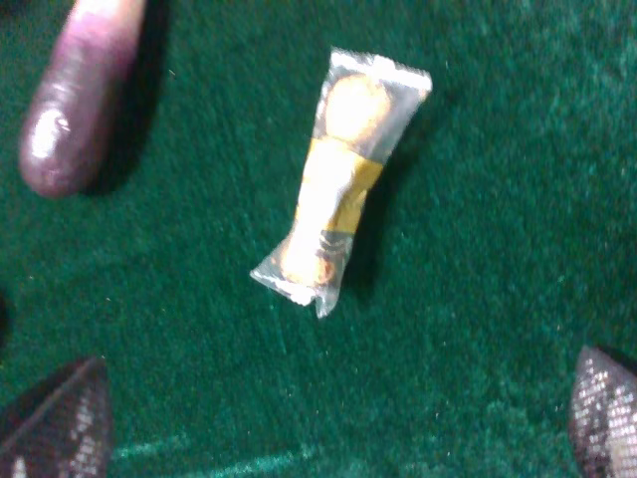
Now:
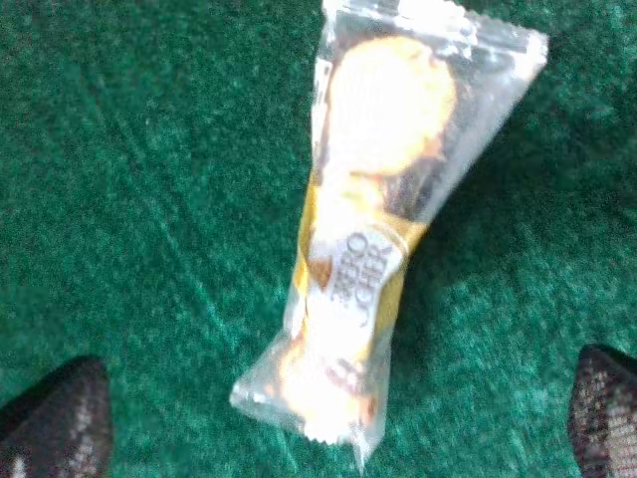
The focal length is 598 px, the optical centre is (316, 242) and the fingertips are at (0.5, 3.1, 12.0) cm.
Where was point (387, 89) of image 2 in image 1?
[354, 96]
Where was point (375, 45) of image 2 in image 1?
[351, 77]
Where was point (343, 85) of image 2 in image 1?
[335, 95]
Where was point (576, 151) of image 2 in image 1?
[462, 152]
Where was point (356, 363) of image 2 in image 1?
[321, 234]
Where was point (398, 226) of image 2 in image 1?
[352, 159]
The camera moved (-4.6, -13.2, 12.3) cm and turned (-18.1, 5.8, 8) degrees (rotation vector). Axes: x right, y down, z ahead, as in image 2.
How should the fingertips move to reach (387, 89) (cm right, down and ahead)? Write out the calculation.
In image 1: (354, 96)
Lens distortion: small
Without the rotation = (354, 96) rotated by (18.1, -5.8, -8) degrees = (256, -129)
Disparity in y = -129 - 89 = -218 px
Pixels from centre = -129 - 242 = -371 px
Depth = (focal length * move down - pixels from centre * move ahead) / disparity = (598 * (-13.2) - (-371) * 12.3) / (-218) = (-7893.6 - (-4563.3)) / (-218) = -3330.3 / (-218) = 15.3 cm
Right of the camera = (x - centre x) * depth / focal length = (387 - 316) * 15.3 / 598 = 1.8 cm
Down from the camera = (y - centre y) * depth / focal length = (89 - 242) * 15.3 / 598 = -3.9 cm
Offset = (right, down, depth) - fingertips = (1.8, -3.9, 15.3) - (0.5, 3.1, 12.0) = (1.3, -7.0, 3.3) cm
Between the fingers? no
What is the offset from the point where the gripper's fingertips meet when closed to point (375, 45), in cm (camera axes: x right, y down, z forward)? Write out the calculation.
In image 1: (351, 77)
Lens distortion: small
Without the rotation = (351, 77) rotated by (18.1, -5.8, -8) degrees = (249, -154)
Disparity in y = -154 - 45 = -199 px
Pixels from centre = -154 - 242 = -396 px
Depth = (focal length * move down - pixels from centre * move ahead) / disparity = (598 * (-13.2) - (-396) * 12.3) / (-199) = (-7893.6 - (-4870.8)) / (-199) = -3022.8 / (-199) = 15.2 cm
Right of the camera = (x - centre x) * depth / focal length = (375 - 316) * 15.2 / 598 = 1.5 cm
Down from the camera = (y - centre y) * depth / focal length = (45 - 242) * 15.2 / 598 = -5.0 cm
Offset = (right, down, depth) - fingertips = (1.5, -5.0, 15.2) - (0.5, 3.1, 12.0) = (1.0, -8.1, 3.2) cm
Between the fingers? no
